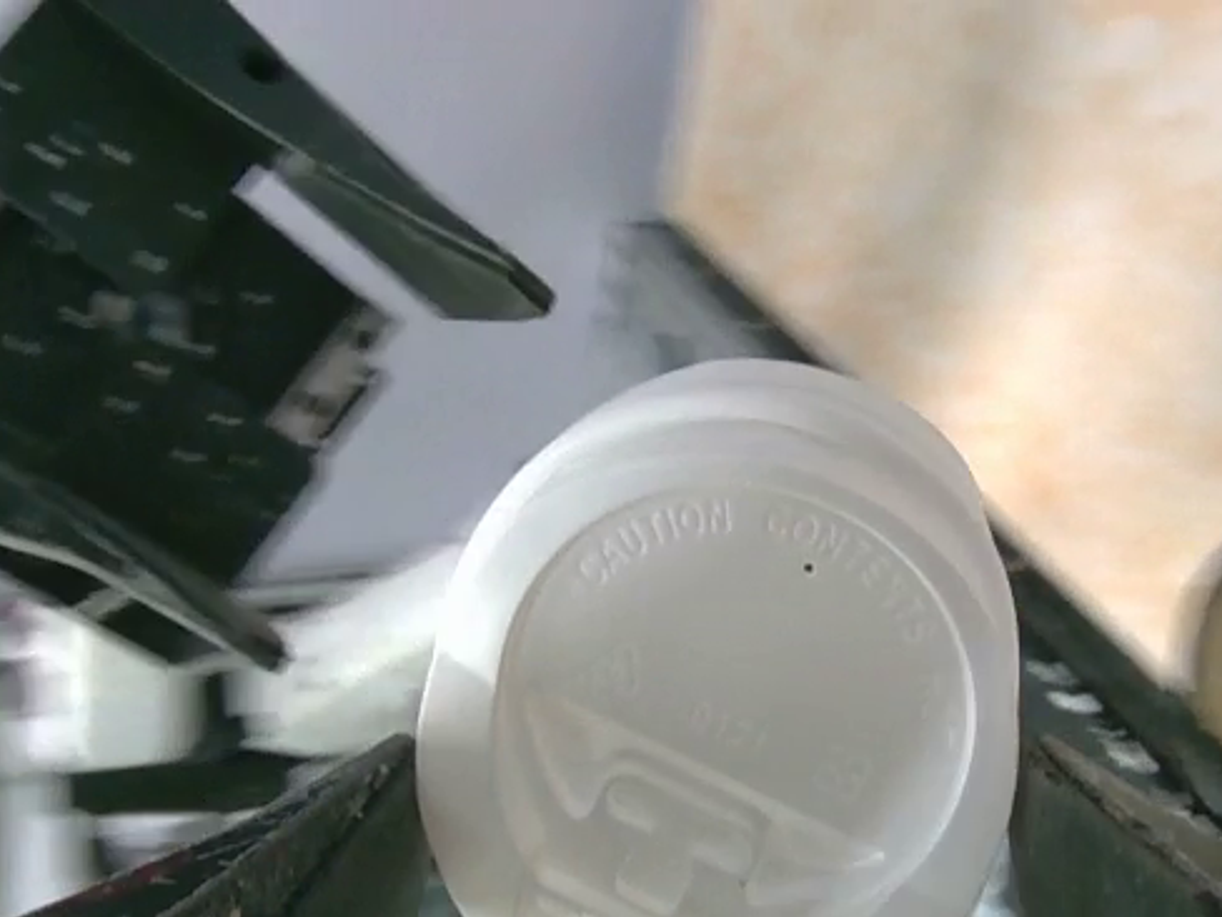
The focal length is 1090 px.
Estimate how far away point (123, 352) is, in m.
0.232
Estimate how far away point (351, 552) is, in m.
0.828
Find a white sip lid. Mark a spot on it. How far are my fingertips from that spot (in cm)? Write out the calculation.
Where the fingertips would meet: pixel (720, 759), depth ≈ 14.9 cm
White sip lid: pixel (714, 725), depth ≈ 13.3 cm
Forward = object depth - fingertip depth = 13.3 - 14.9 = -1.6 cm
Right of the fingertips ≈ 0.0 cm
Down from the fingertips ≈ -0.6 cm
Distance = sqrt(forward^2 + right^2 + down^2) = sqrt((-1.6)^2 + 0.0^2 + (-0.6)^2) = 1.7 cm
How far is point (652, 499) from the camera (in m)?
0.129
